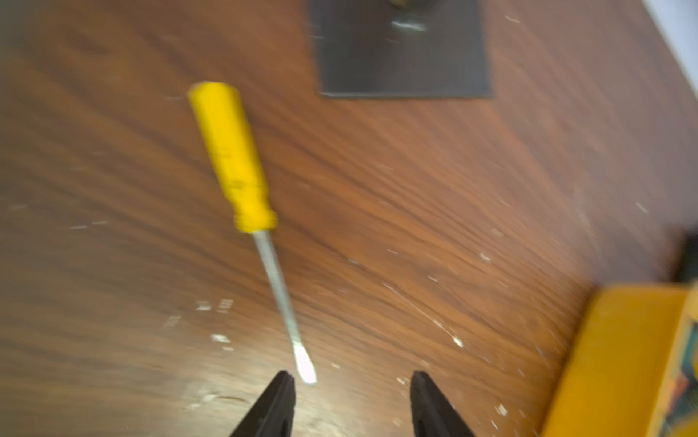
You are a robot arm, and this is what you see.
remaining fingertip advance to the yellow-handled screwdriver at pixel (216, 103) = 0.070 meters.
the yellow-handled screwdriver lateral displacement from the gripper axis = 0.064 meters left.
